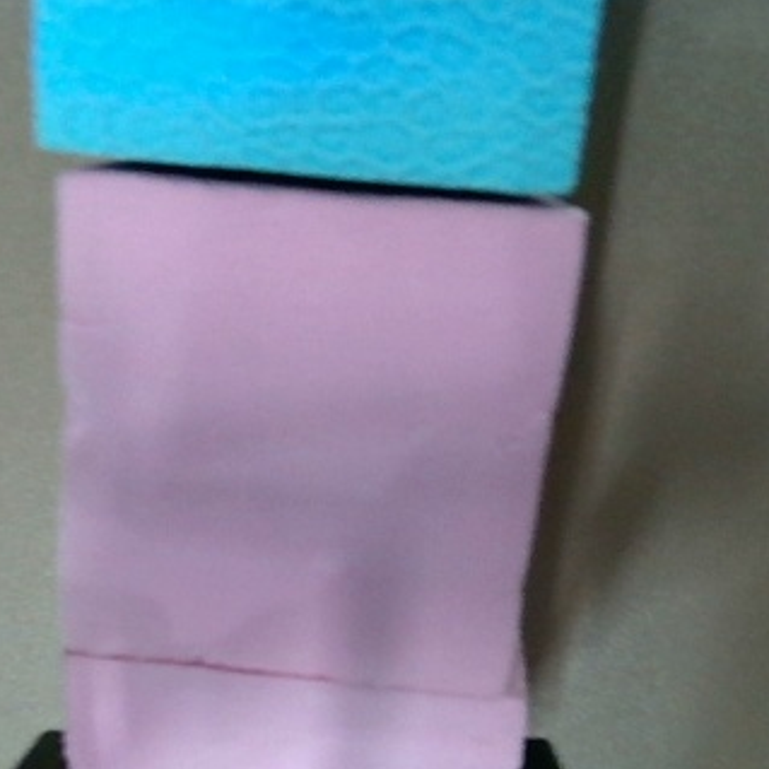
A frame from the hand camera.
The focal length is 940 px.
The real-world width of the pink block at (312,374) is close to 0.058 m.
